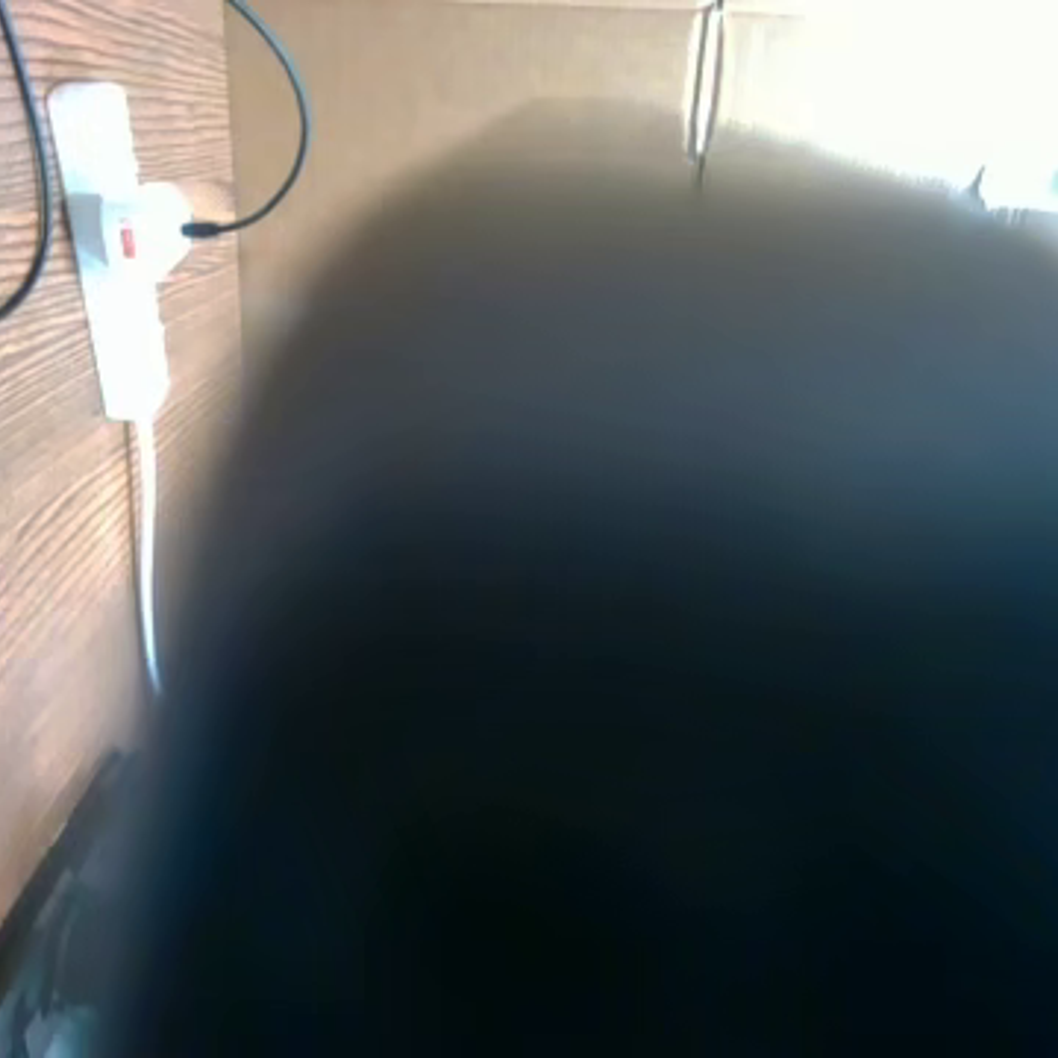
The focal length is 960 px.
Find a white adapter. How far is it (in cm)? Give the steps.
Position in the image: (127, 216)
Edge pixels: (104, 82), (163, 397)
Apparent size = sqrt((163 - 104)**2 + (397 - 82)**2) = 320 px
Actual size ~ 20.2 cm
Distance from the camera = focal length * actual size / apparent size = 960 * 20.2 / 320 = 60.6 cm
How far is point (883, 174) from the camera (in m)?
0.891
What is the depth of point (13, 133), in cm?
49.8
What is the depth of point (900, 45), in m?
0.851
